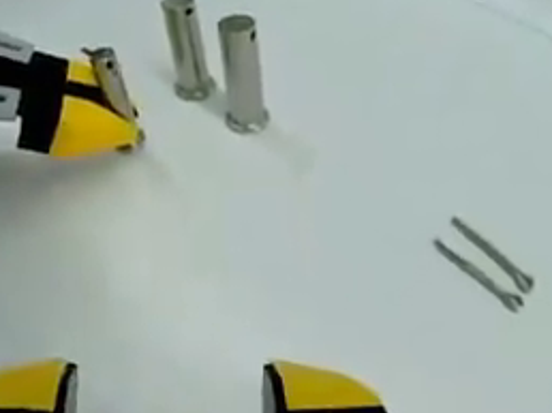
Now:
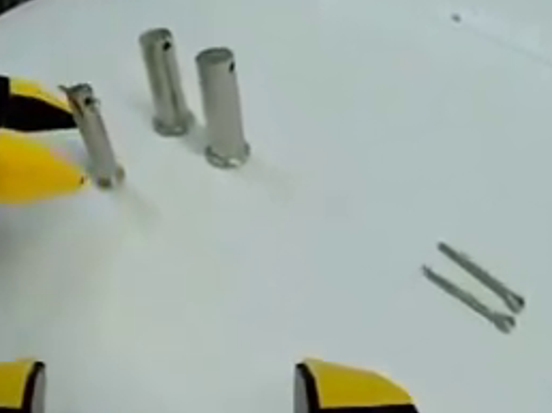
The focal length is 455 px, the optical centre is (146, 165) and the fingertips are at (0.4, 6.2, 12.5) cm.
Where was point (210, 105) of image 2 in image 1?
[231, 72]
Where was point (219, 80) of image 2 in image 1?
[240, 47]
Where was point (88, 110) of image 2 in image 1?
[111, 73]
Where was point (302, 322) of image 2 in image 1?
[315, 296]
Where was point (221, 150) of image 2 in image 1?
[241, 116]
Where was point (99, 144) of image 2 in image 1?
[121, 107]
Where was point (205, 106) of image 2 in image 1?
[225, 72]
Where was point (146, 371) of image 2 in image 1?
[163, 336]
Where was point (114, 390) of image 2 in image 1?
[131, 355]
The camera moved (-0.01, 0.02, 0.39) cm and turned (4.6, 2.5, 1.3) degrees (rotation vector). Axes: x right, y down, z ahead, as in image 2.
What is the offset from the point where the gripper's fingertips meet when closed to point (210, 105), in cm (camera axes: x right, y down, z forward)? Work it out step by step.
Same point in image 1: (231, 72)
Lens distortion: small
Corrected for the turn = (231, 72) rotated by (-4.6, -2.5, -1.3) degrees = (208, 108)
Parallax in y = 108 - 105 = 3 px, too small to triangulate
Depth by eye ~ 23.0 cm
Right of the camera = (x - centre x) * depth / focal length = (210 - 146) * 23.0 / 455 = 3.2 cm
Down from the camera = (y - centre y) * depth / focal length = (105 - 165) * 23.0 / 455 = -3.0 cm
Offset = (right, down, depth) - fingertips = (3.2, -3.0, 23.0) - (0.4, 6.2, 12.5) = (2.8, -9.2, 10.5) cm
Between the fingers? no
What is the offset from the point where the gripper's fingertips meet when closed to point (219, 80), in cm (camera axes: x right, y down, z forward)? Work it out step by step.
Same point in image 1: (240, 47)
Lens distortion: small
Corrected for the turn = (240, 47) rotated by (-4.6, -2.5, -1.3) degrees = (216, 84)
Parallax in y = 84 - 80 = 4 px, too small to triangulate
Depth by eye ~ 21.8 cm
Right of the camera ~ 3.6 cm
Down from the camera ~ -4.2 cm
Offset = (right, down, depth) - fingertips = (3.6, -4.2, 21.8) - (0.4, 6.2, 12.5) = (3.2, -10.4, 9.3) cm
Between the fingers? no
